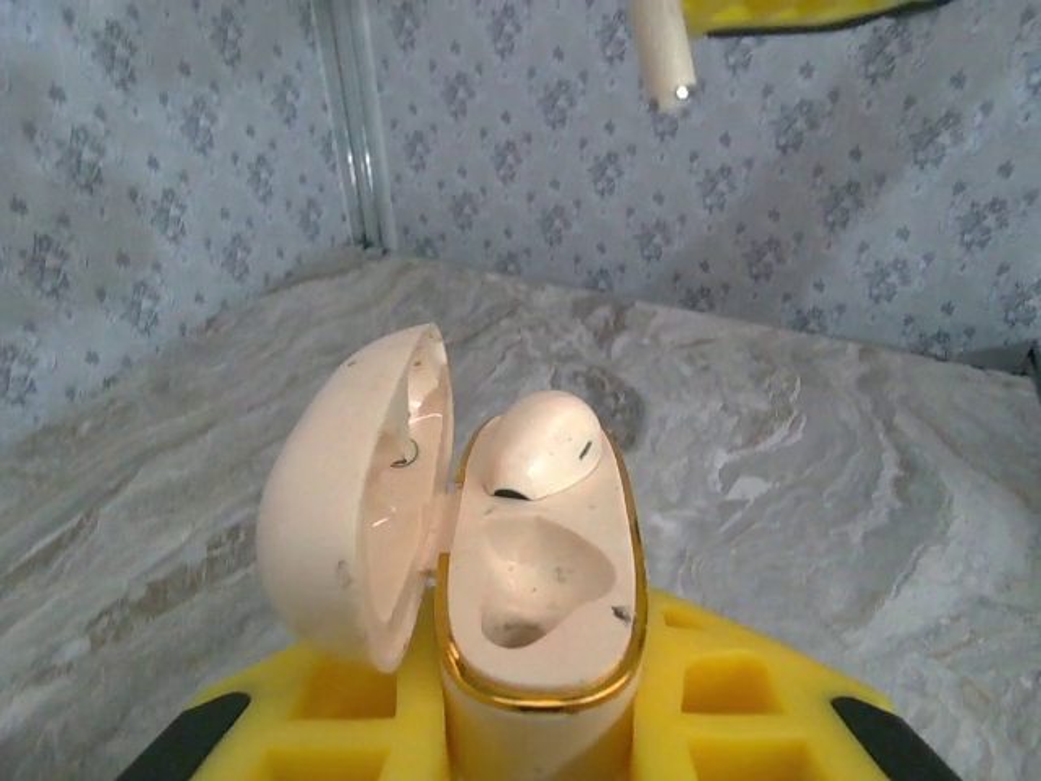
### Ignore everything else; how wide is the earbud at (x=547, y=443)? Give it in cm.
1.4 centimeters

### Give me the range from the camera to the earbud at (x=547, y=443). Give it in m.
0.081 meters

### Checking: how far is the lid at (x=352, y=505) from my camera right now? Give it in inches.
2.2 inches

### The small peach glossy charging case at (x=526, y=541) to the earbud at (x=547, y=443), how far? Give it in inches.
0.5 inches

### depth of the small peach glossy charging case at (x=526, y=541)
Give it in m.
0.073 meters

